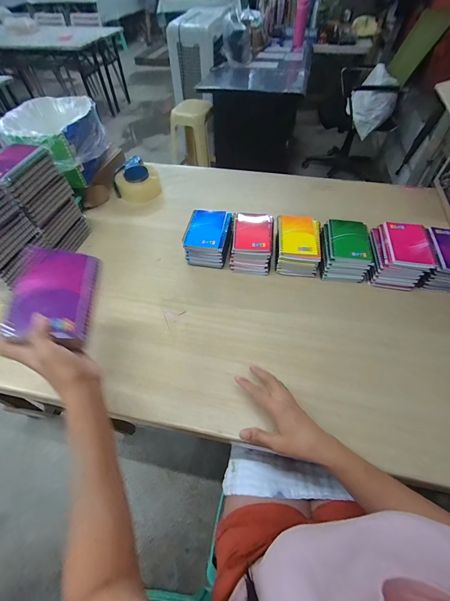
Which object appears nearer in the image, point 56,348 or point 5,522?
point 56,348

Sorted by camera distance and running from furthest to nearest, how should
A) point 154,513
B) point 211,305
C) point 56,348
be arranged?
point 154,513
point 211,305
point 56,348

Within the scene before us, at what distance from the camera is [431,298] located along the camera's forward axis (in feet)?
2.034

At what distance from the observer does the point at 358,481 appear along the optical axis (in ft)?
1.109

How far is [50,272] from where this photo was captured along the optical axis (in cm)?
35.2

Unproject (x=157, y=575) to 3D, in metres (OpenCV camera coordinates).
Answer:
(-0.254, 1.029, 0.990)

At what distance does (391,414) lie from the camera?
456 millimetres

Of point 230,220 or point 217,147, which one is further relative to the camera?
point 217,147

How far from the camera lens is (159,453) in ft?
3.875

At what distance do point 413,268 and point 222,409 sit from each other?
50.3 cm

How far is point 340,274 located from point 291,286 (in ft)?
0.370

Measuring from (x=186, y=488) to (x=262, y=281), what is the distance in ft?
3.299

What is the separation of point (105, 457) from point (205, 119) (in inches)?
99.41

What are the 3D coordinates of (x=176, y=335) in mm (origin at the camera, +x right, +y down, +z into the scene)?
(-100, 72, 548)

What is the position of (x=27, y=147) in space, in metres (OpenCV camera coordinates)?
(-0.409, -0.315, 0.545)

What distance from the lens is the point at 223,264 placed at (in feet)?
2.145

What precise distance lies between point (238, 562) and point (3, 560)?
1.322 metres

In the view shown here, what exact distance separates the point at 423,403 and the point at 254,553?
386 millimetres

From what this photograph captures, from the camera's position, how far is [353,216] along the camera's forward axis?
3.130 feet

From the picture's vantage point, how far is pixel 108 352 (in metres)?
0.518

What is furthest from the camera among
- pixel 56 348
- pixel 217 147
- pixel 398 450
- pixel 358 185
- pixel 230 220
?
pixel 217 147

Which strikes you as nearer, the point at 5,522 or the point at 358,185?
the point at 358,185

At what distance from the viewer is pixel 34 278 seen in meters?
0.344
